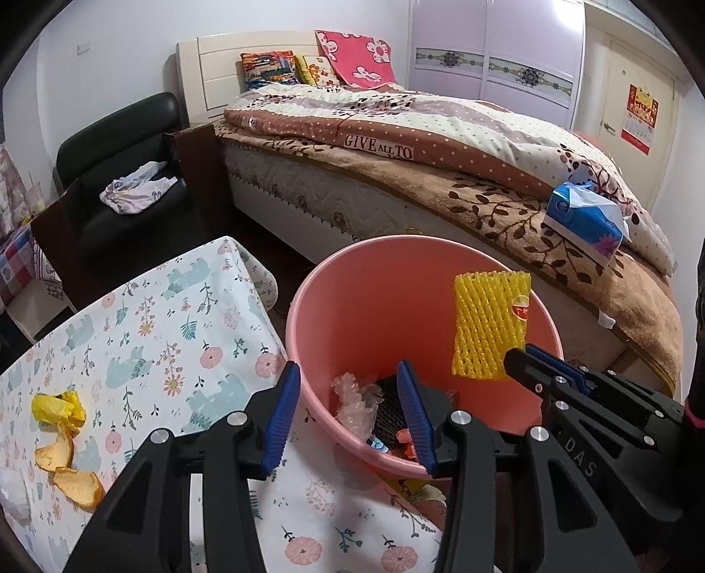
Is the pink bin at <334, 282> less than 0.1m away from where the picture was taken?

nope

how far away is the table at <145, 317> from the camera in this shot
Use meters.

0.232m

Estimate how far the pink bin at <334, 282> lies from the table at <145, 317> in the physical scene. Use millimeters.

210mm

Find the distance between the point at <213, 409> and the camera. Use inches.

6.9in

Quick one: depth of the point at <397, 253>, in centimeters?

26.9cm

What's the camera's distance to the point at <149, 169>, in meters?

0.931m

